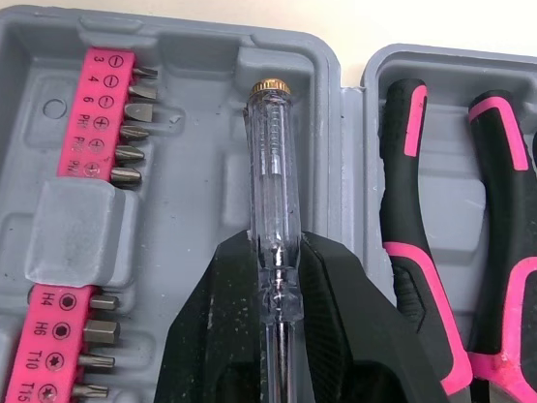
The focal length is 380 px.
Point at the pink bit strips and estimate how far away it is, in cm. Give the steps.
Pixel: (92, 112)
Opposite edges: (72, 108), (123, 119)
Span in pixels = sqrt((123 - 72)**2 + (119 - 108)**2) = 52 px
Real span ~ 1.6 cm
Depth = focal length * real span / span in pixels = 380 * 1.6 / 52 = 11.7 cm
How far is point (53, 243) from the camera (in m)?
0.104
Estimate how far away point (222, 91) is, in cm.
13.4
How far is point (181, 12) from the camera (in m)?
0.151
